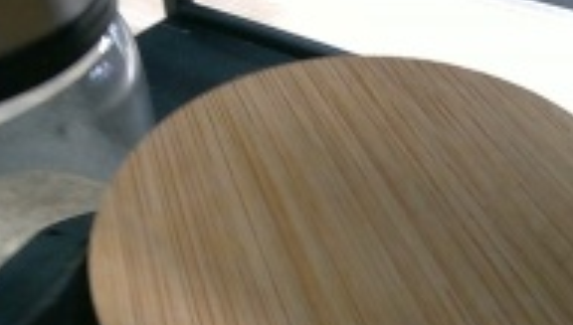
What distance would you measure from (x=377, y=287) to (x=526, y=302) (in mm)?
15

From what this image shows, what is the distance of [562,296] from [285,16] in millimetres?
277

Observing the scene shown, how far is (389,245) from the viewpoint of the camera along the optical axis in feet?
0.229

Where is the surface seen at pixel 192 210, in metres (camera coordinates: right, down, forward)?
(-0.011, 0.006, 0.075)

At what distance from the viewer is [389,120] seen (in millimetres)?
86

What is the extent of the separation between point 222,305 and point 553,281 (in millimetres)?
34

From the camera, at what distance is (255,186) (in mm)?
78

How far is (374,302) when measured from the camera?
0.064 metres

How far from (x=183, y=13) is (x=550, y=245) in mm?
252

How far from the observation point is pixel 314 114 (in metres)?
0.087

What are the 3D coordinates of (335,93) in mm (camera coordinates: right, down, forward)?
(7, -9, 91)

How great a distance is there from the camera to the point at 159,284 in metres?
0.067

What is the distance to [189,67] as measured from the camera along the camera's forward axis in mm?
272

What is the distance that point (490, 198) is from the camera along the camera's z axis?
74 mm

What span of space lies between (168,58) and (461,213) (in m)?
0.222

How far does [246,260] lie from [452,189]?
0.026m

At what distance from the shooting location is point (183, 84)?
0.860 feet

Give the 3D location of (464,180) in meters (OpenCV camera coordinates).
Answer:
(0.021, 0.002, 0.077)
